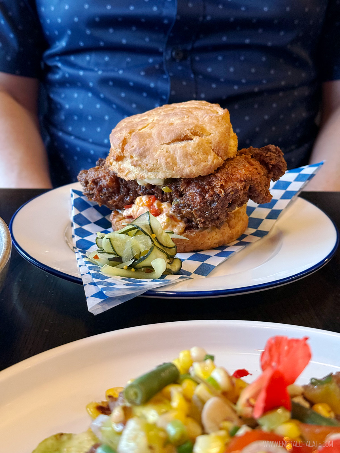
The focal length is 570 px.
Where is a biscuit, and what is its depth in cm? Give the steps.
Position in the image: (172, 142)
Edges: (108, 155), (233, 131)
Size in pixels = sqrt((233 - 108)^2 + (155 - 131)^2) = 127 px
Actual size: about 9.8 cm
Distance = focal length * actual size / size in pixels = 570 * 9.8 / 127 = 44.0 cm
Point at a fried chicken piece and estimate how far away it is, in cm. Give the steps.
Position in the image: (196, 190)
Edges: (87, 196), (283, 174)
Size in pixels = sqrt((283 - 87)^2 + (196 - 174)^2) = 197 px
Actual size: about 15.6 cm
Distance = focal length * actual size / size in pixels = 570 * 15.6 / 197 = 45.1 cm
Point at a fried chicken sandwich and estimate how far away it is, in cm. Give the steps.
Position in the image: (183, 173)
Edges: (81, 171), (275, 180)
Size in pixels = sqrt((275 - 81)^2 + (180 - 171)^2) = 194 px
Actual size: about 15.4 cm
Distance = focal length * actual size / size in pixels = 570 * 15.4 / 194 = 45.2 cm
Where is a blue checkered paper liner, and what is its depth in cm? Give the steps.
Position in the image: (191, 262)
Edges: (80, 271), (319, 167)
Size in pixels = sqrt((319 - 80)^2 + (271 - 167)^2) = 261 px
Actual size: about 20.8 cm
Distance = focal length * actual size / size in pixels = 570 * 20.8 / 261 = 45.4 cm
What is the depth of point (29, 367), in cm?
27.3
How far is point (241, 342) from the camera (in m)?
0.290
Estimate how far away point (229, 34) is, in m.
0.582
